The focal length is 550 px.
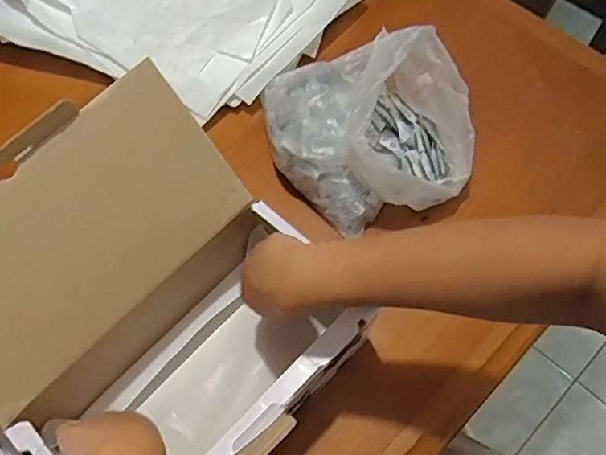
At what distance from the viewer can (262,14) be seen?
0.672 metres

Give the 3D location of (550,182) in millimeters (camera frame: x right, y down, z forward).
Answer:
(272, -46, 635)

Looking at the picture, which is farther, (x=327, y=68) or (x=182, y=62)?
(x=182, y=62)

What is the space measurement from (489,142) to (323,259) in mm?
346

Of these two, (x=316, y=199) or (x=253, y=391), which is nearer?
(x=253, y=391)

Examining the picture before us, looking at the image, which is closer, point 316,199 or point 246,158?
point 316,199

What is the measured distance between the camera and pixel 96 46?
26.67 inches

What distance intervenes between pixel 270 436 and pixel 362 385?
174 millimetres

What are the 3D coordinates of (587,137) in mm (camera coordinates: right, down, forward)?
(312, -96, 641)

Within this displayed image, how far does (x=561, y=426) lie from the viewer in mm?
1153

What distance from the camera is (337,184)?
57.4 centimetres

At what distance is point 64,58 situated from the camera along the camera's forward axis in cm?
67.4

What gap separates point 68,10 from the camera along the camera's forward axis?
2.270 ft

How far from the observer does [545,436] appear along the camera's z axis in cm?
114.4

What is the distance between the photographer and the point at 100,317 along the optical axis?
18.33 inches

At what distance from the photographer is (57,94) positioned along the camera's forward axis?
67.3cm

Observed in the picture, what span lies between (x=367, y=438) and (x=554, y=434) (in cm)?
82.8

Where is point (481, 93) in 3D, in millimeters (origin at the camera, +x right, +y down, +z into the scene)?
(215, -158, 702)

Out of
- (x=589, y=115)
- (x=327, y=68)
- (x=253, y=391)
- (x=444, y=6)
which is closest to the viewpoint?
(x=253, y=391)

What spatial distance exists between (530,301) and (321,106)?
0.313 meters

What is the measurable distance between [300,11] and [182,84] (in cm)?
16.5

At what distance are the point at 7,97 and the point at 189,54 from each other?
229 mm

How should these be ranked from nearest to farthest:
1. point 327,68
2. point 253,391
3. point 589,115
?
1. point 253,391
2. point 327,68
3. point 589,115
